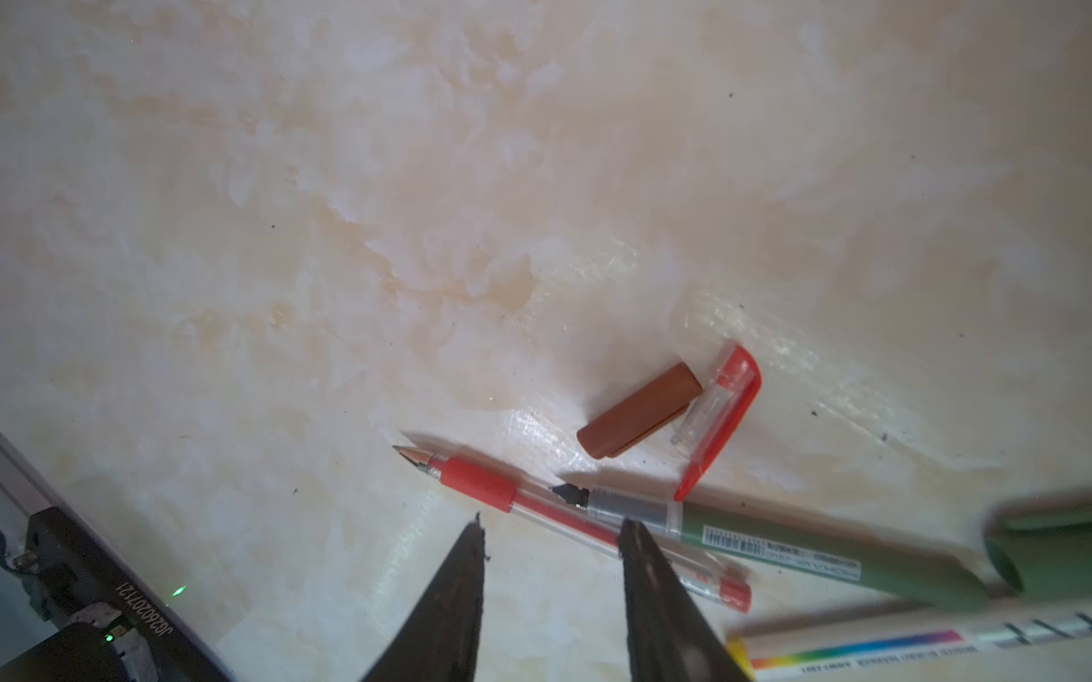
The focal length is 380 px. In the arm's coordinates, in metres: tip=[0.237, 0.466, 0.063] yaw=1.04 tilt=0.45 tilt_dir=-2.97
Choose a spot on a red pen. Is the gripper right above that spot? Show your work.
Red pen: at (460, 474)
Going straight down, the gripper lands at: (585, 454)
Error right in the image ≈ -0.047 m
Error up in the image ≈ -0.010 m
Image right, in the arm's axes = (cos(yaw), sin(yaw)) = (cos(1.04), sin(1.04)) = (0.506, 0.862)
Image up, in the arm's axes = (-sin(yaw), cos(yaw)) = (-0.862, 0.506)
Move = error right × image right + error up × image up = -0.047 × (0.506, 0.862) + (-0.010) × (-0.862, 0.506) = (-0.015, -0.046) m
Goal = tip + move = (0.237, 0.466) + (-0.015, -0.046) = (0.222, 0.420) m
Length of the move = √((-0.015)² + (-0.046)²) = 0.048 m
Lined up (within 0.02 m)? 0.048 ≥ 0.02, so no
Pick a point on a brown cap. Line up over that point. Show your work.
Brown cap: at (657, 403)
Going straight down, the gripper lands at: (585, 454)
Error right in the image ≈ 0.025 m
Error up in the image ≈ 0.023 m
Image right, in the arm's axes = (cos(yaw), sin(yaw)) = (cos(1.04), sin(1.04)) = (0.506, 0.862)
Image up, in the arm's axes = (-sin(yaw), cos(yaw)) = (-0.862, 0.506)
Move = error right × image right + error up × image up = 0.025 × (0.506, 0.862) + 0.023 × (-0.862, 0.506) = (-0.007, 0.033) m
Goal = tip + move = (0.237, 0.466) + (-0.007, 0.033) = (0.230, 0.499) m
Length of the move = √((-0.007)² + 0.033²) = 0.034 m
Lined up before moving (within 0.02 m)? 0.034 ≥ 0.02, so no
